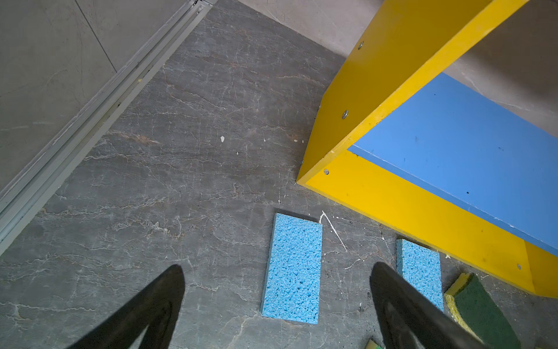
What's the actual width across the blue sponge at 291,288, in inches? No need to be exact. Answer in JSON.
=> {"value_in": 3}
